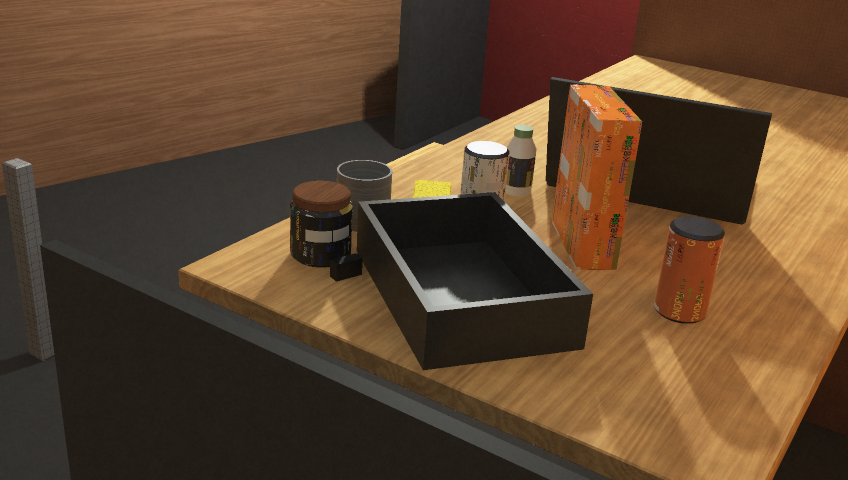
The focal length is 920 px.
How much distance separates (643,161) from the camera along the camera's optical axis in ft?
4.714

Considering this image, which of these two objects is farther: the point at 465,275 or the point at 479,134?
the point at 479,134

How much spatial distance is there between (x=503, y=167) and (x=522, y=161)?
0.506 ft

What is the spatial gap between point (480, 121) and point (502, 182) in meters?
3.328

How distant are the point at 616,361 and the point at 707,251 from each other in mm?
178

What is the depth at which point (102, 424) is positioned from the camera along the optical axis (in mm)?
1071

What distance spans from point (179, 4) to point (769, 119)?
286.6 centimetres

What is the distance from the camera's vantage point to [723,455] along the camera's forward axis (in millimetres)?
920

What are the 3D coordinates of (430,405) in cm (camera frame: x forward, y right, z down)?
(243.8, 1.7, 43.9)

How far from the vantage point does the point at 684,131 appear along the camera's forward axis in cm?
137.4

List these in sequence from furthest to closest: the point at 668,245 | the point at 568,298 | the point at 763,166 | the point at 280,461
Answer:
the point at 763,166, the point at 668,245, the point at 568,298, the point at 280,461

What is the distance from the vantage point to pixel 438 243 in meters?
1.301

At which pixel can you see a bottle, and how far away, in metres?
(521,161), 1.466 metres

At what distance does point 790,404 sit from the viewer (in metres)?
1.008

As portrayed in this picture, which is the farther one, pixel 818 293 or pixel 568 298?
pixel 818 293

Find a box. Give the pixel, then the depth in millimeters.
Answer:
(595, 176), 1209 millimeters

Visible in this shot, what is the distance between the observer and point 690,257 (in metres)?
1.111

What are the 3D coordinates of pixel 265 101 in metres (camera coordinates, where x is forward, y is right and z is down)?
(4.096, -0.706, -0.617)

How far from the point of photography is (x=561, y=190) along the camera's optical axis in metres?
1.352
